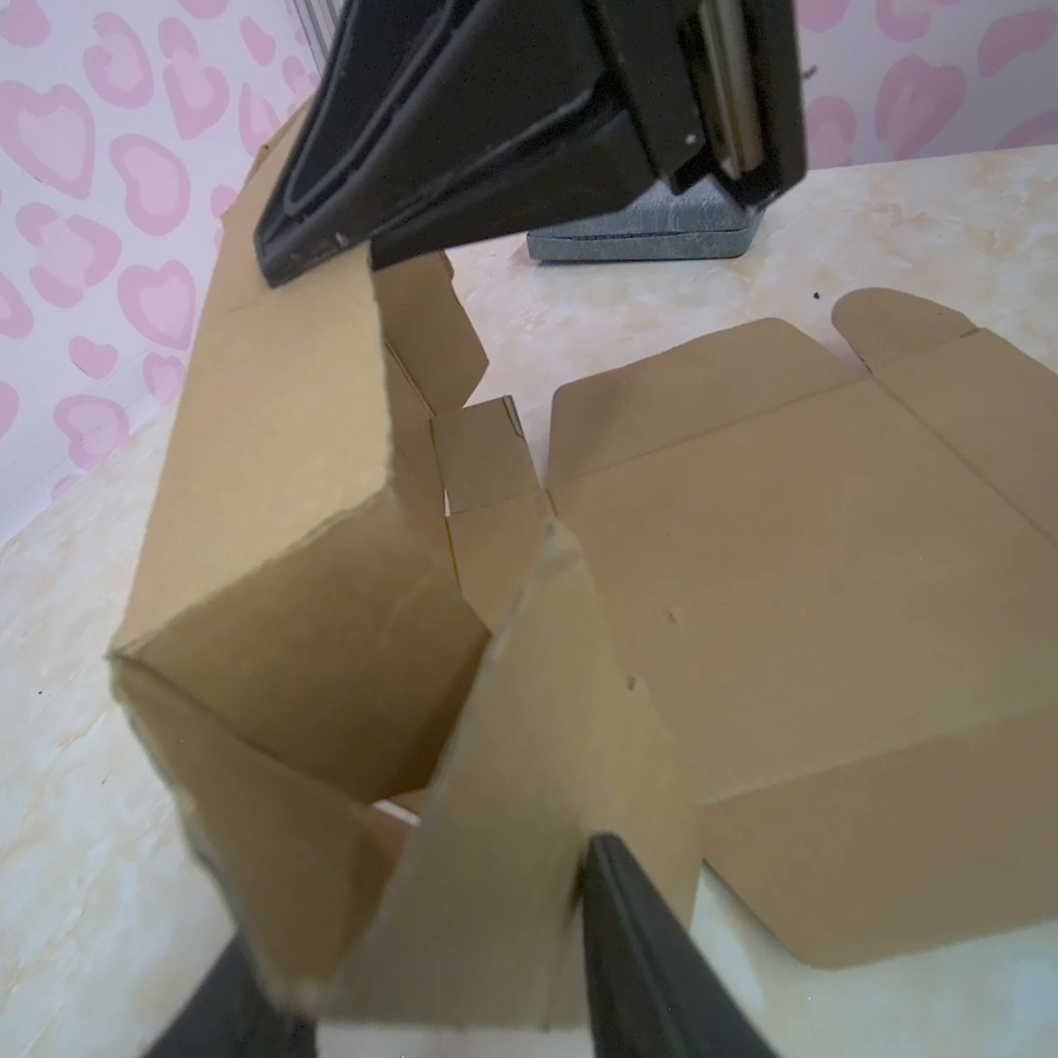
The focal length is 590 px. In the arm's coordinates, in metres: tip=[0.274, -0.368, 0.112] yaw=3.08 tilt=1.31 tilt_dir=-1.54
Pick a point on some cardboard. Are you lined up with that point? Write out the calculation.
Cardboard: pixel (909, 578)
Where the gripper would land if lowered straight down: (557, 1006)
Offset right in the picture ≈ 0.132 m
Offset up in the picture ≈ 0.097 m
Picture right, in the arm's axes = (cos(yaw), sin(yaw)) = (cos(3.08), sin(3.08)) = (-0.998, 0.062)
Picture up, in the arm's axes = (-sin(yaw), cos(yaw)) = (-0.062, -0.998)
Move = offset right × picture right + offset up × picture up = 0.132 × (-0.998, 0.062) + 0.097 × (-0.062, -0.998) = (-0.138, -0.089) m
Target = tip + move = (0.274, -0.368) + (-0.138, -0.089) = (0.136, -0.457) m
Distance to move = √((-0.138)² + (-0.089)²) = 0.164 m
Lined up (within 0.02 m)? 0.164 ≥ 0.02, so no
